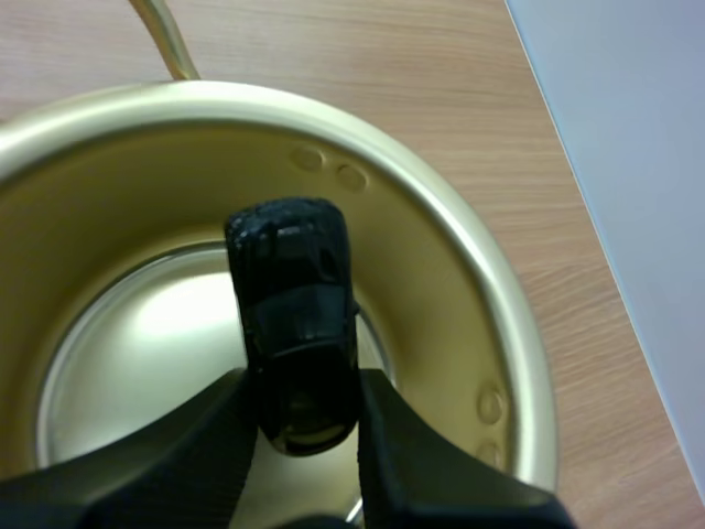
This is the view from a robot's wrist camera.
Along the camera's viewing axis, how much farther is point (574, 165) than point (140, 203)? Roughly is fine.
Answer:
11 cm
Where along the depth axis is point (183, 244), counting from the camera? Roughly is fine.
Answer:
16 cm
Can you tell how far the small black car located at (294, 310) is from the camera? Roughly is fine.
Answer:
10 cm
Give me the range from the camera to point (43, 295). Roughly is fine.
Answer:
13 cm
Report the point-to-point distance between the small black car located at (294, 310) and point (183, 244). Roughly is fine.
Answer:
9 cm
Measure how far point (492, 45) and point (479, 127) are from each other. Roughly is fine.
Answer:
7 cm
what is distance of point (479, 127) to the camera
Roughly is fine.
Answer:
24 cm
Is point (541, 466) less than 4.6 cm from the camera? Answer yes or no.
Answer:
No
